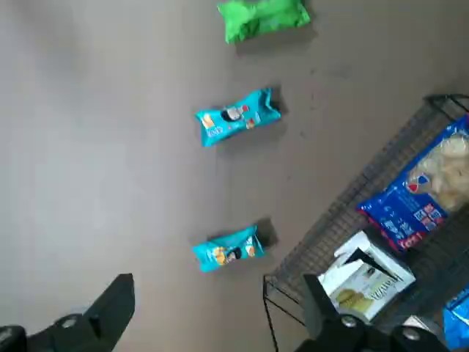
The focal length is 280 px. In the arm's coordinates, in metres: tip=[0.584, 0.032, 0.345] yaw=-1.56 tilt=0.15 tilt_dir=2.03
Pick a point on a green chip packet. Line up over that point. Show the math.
Green chip packet: at (246, 20)
Going straight down, the gripper lands at: (257, 173)
Offset right in the picture ≈ -0.016 m
Offset up in the picture ≈ 0.231 m
Picture right, in the arm's axes = (cos(yaw), sin(yaw)) = (cos(-1.56), sin(-1.56)) = (0.011, -1.000)
Picture up, in the arm's axes = (-sin(yaw), cos(yaw)) = (1.000, 0.011)
Move = offset right * picture right + offset up * picture up = -0.016 * (0.011, -1.000) + 0.231 * (1.000, 0.011) = (0.231, 0.019) m
New position = tip + move = (0.584, 0.032) + (0.231, 0.019) = (0.815, 0.051) m
Length of the move = sqrt(0.231^2 + 0.019^2) = 0.232 m
Lined up before the move (within 0.02 m)? 0.232 >= 0.02, so no
